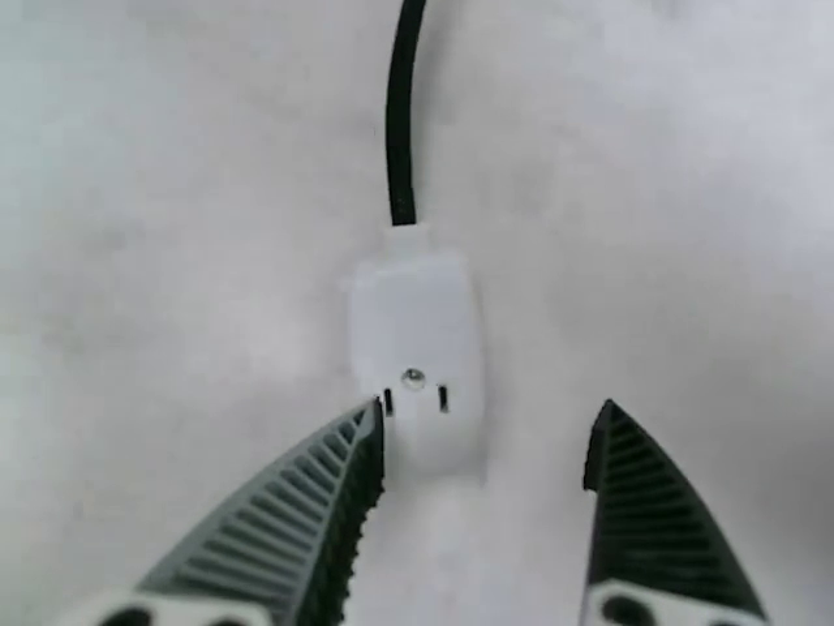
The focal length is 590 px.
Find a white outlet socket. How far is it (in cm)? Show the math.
Position in the image: (415, 359)
Opposite edges: (351, 358), (483, 343)
Size in the image = sqrt((483 - 351)^2 + (358 - 343)^2) = 133 px
True size: about 3.2 cm
Distance from the camera = focal length * true size / size in the image = 590 * 3.2 / 133 = 14.2 cm
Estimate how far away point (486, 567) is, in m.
0.17
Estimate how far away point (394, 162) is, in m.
0.12
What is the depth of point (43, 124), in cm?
12.5
